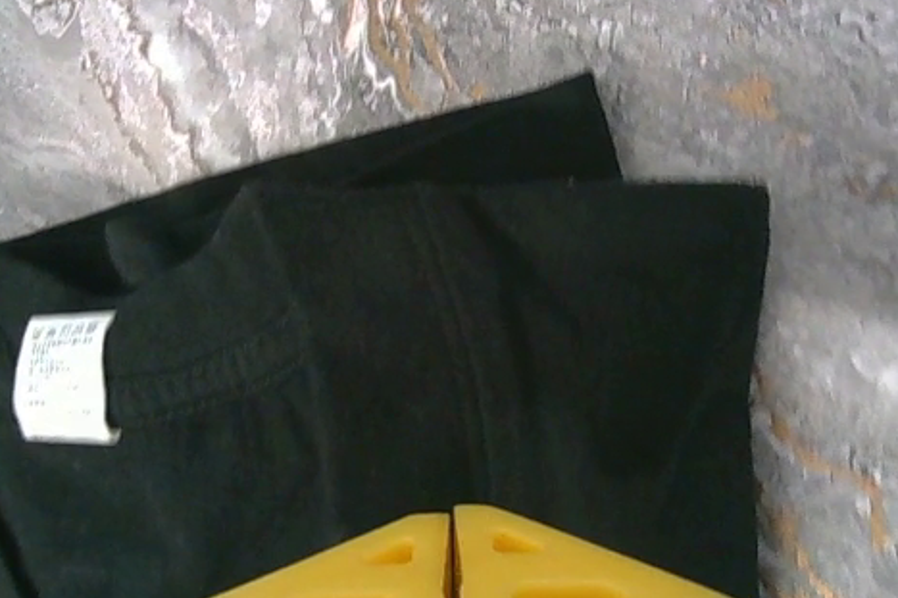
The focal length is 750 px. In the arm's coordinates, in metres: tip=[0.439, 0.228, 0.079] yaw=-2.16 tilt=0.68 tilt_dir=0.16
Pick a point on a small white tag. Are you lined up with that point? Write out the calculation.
Small white tag: at (58, 379)
Where the gripper would land if lowered straight down: (543, 486)
Error right in the picture ≈ -0.106 m
Error up in the picture ≈ 0.015 m
Picture right, in the arm's axes = (cos(yaw), sin(yaw)) = (cos(-2.16), sin(-2.16)) = (-0.556, -0.831)
Picture up, in the arm's axes = (-sin(yaw), cos(yaw)) = (0.831, -0.556)
Move = error right · picture right + error up · picture up = -0.106 · (-0.556, -0.831) + 0.015 · (0.831, -0.556) = (0.071, 0.080) m
Goal = tip + move = (0.439, 0.228) + (0.071, 0.080) = (0.510, 0.308) m
Length of the move = √(0.071² + 0.080²) = 0.107 m
Lined up (within 0.02 m)? 0.107 ≥ 0.02, so no
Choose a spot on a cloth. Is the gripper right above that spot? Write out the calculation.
Cloth: at (425, 316)
Where the gripper would land if lowered straight down: (543, 486)
Error right in the picture ≈ -0.018 m
Error up in the picture ≈ 0.027 m
Picture right, in the arm's axes = (cos(yaw), sin(yaw)) = (cos(-2.16), sin(-2.16)) = (-0.556, -0.831)
Picture up, in the arm's axes = (-sin(yaw), cos(yaw)) = (0.831, -0.556)
Move = error right · picture right + error up · picture up = -0.018 · (-0.556, -0.831) + 0.027 · (0.831, -0.556) = (0.032, 0.000) m
Goal = tip + move = (0.439, 0.228) + (0.032, 0.000) = (0.471, 0.228) m
Length of the move = √(0.032² + 0.000²) = 0.032 m
Lined up (within 0.02 m)? 0.032 ≥ 0.02, so no
